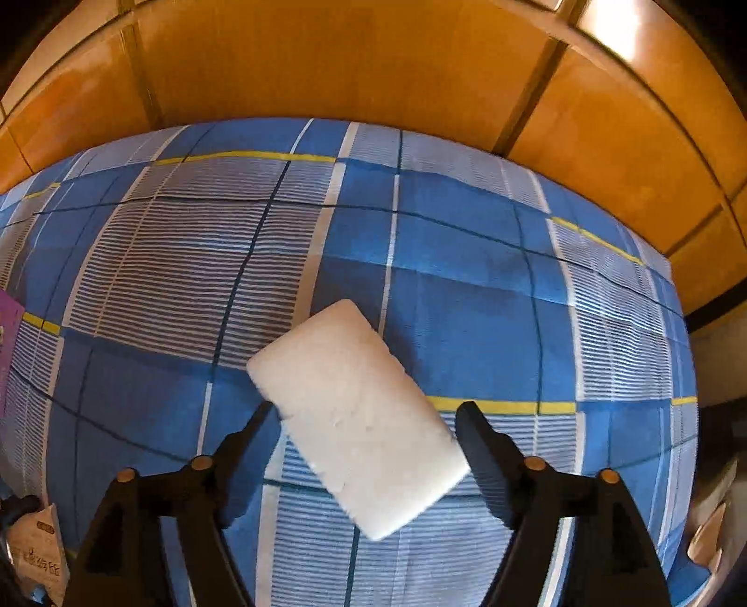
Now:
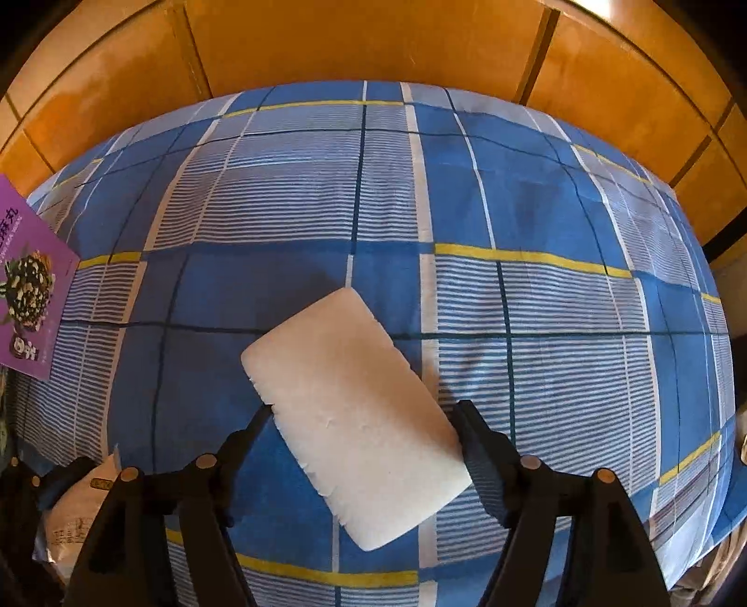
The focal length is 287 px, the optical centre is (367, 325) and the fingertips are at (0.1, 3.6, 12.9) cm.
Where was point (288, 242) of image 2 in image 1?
[162, 355]
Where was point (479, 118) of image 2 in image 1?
[427, 182]
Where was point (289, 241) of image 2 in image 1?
[163, 354]
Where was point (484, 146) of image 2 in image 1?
[416, 227]
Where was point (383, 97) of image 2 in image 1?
[316, 148]
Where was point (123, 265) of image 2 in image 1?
[49, 336]
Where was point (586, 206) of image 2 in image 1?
[541, 314]
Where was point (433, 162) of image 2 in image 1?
[334, 255]
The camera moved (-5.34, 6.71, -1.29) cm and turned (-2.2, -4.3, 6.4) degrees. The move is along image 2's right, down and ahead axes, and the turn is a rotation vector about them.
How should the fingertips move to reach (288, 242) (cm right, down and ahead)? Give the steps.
In image 1: (162, 355)
Lens distortion: too large to triangulate
Depth by eye ~ 14.1 cm
Right of the camera ~ -4.1 cm
Down from the camera ~ -4.3 cm
Offset = (right, down, depth) - fingertips = (-4.1, -4.3, 14.1) - (0.1, 3.6, 12.9) = (-4.2, -7.9, 1.2) cm
Between the fingers? no
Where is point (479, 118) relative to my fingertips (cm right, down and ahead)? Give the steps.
In image 1: (427, 182)
Lens distortion: too large to triangulate
Depth by eye ~ 19.0 cm
Right of the camera ~ 9.9 cm
Down from the camera ~ -18.3 cm
Offset = (right, down, depth) - fingertips = (9.9, -18.3, 19.0) - (0.1, 3.6, 12.9) = (9.8, -21.9, 6.1) cm
Between the fingers? no
